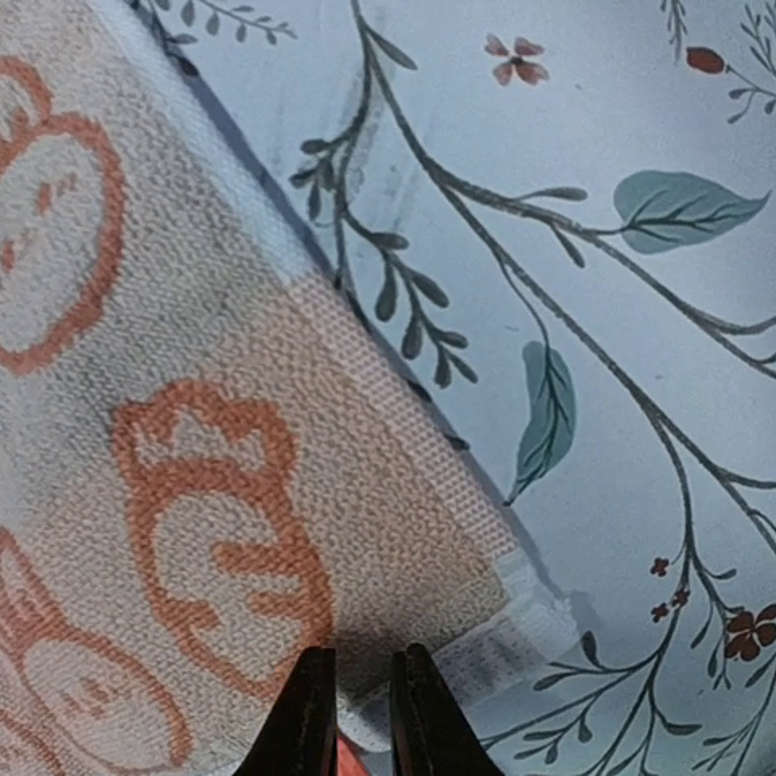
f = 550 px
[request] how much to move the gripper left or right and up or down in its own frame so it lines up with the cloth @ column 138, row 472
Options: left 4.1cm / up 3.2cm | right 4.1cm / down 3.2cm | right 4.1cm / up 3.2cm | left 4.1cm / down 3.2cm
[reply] left 4.1cm / up 3.2cm
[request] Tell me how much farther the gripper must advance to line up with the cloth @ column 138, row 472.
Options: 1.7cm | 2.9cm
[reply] 1.7cm
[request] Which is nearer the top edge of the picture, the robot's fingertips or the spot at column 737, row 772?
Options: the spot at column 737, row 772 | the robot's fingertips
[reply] the robot's fingertips
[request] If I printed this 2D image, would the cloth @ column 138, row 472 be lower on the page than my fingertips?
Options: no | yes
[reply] no
